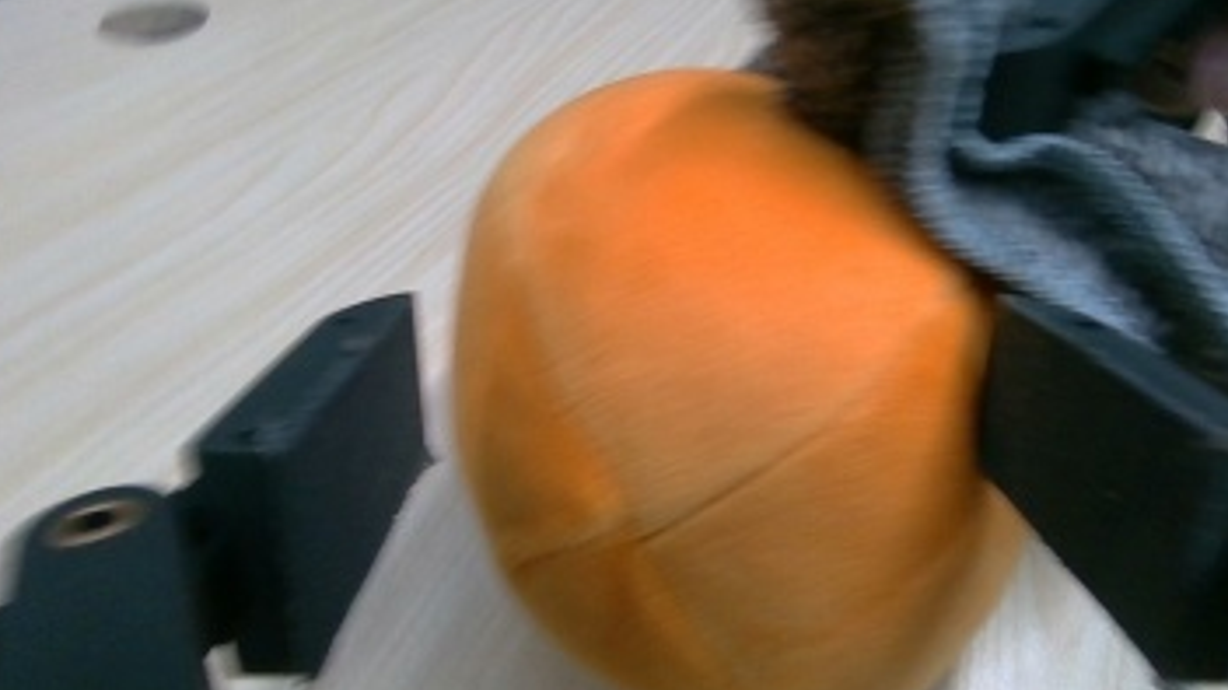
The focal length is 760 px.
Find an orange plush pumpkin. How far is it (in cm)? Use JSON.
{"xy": [722, 323], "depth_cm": 10.1}
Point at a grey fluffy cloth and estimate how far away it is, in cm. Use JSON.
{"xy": [1142, 225], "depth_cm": 10.9}
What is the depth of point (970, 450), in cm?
9.0
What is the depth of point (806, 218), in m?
0.110
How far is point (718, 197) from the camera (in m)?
0.111
